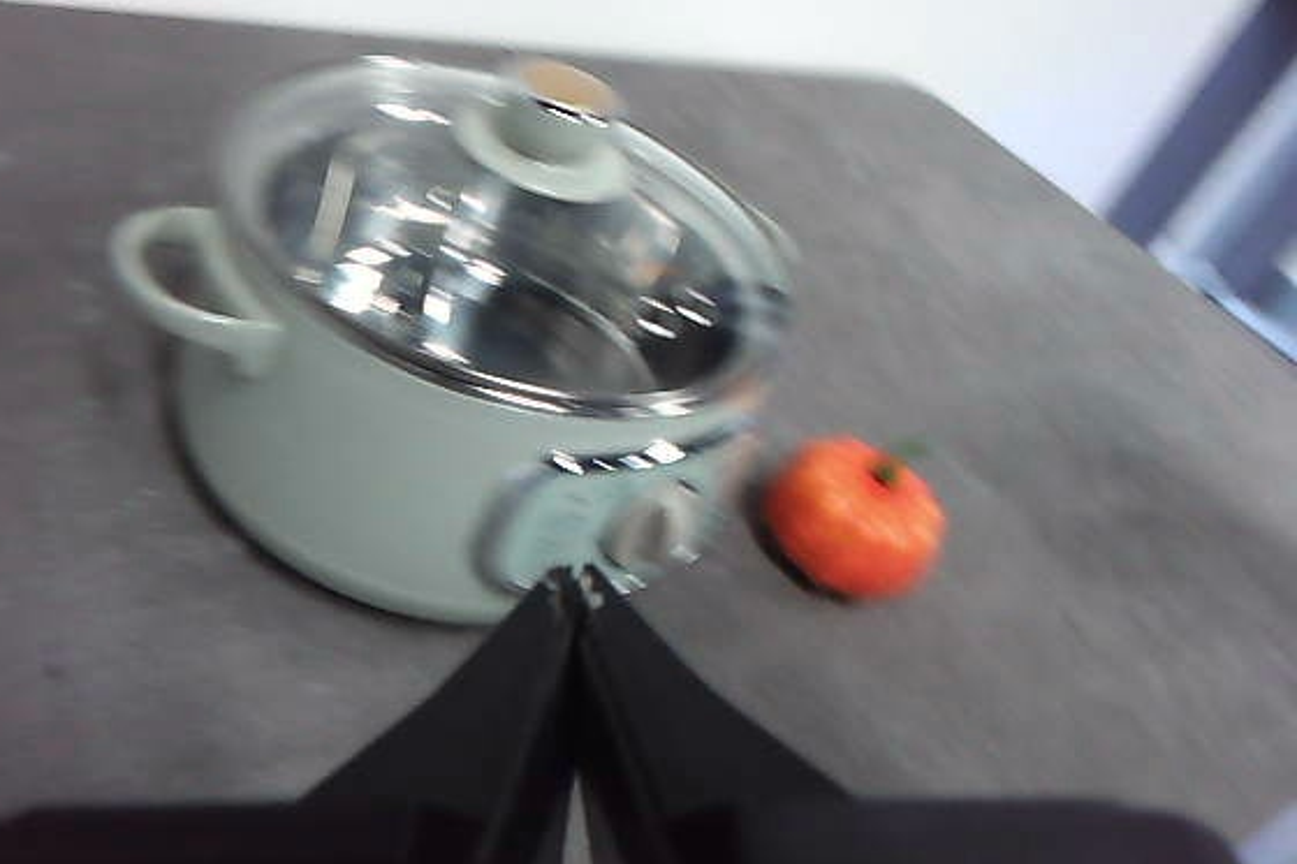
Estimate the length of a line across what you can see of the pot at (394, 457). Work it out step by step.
Actual size: about 23.8 cm
Edge pixels: (220, 144), (704, 536)
Size in the image = sqrt((704 - 220)^2 + (536 - 144)^2) = 623 px
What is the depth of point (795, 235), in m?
0.81
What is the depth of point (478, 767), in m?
0.08
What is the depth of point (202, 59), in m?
0.74
